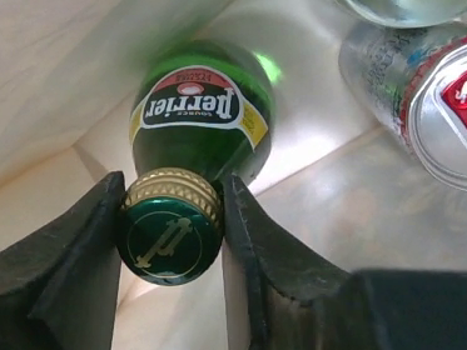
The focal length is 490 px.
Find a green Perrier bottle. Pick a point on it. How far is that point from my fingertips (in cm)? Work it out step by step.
Where the fingertips would meet: pixel (172, 183), depth ≈ 14.9 cm
Green Perrier bottle: pixel (200, 121), depth ≈ 17.2 cm
Ahead = object depth - fingertip depth = 17.2 - 14.9 = 2.3 cm
Right of the fingertips ≈ 0.9 cm
Down from the fingertips ≈ -1.9 cm
Distance = sqrt(ahead^2 + right^2 + down^2) = sqrt(2.3^2 + 0.9^2 + (-1.9)^2) = 3.1 cm
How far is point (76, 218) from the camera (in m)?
0.103
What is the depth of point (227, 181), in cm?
13.9
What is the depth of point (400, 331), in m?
0.031
